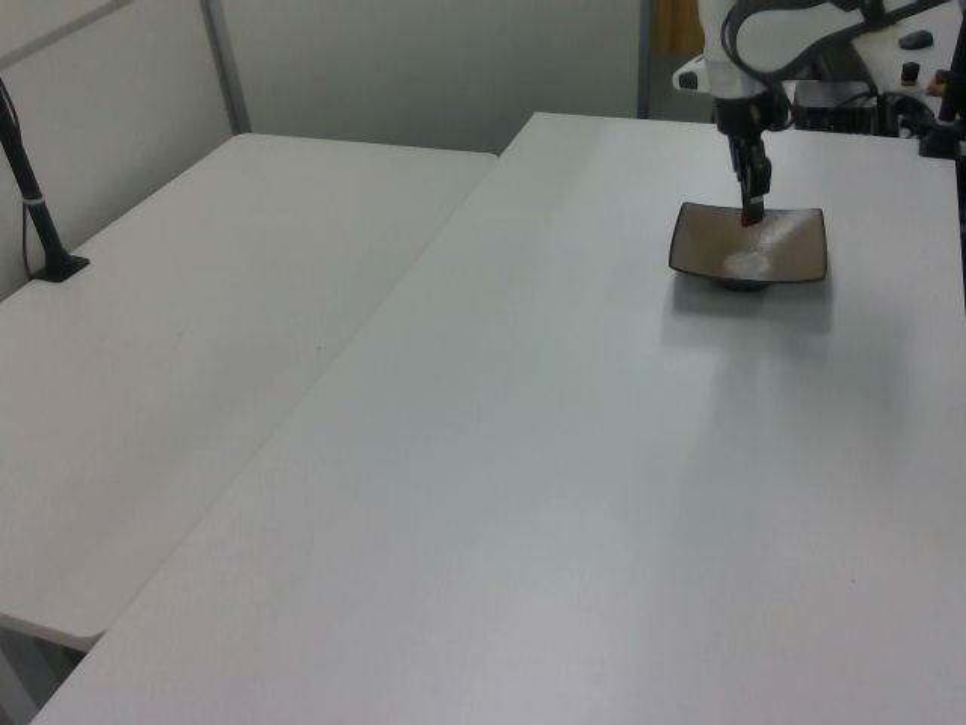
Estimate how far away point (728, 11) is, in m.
1.090
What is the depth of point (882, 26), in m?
0.941
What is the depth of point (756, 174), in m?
1.192
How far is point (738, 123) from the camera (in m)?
1.179
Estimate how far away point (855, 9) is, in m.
0.940
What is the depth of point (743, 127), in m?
1.181
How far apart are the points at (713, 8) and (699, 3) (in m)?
0.025
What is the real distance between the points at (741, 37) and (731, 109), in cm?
17.0
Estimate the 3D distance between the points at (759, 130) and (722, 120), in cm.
5.0
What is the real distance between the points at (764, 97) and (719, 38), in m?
0.102
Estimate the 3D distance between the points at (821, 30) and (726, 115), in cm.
22.3
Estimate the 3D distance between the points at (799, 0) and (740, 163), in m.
0.284
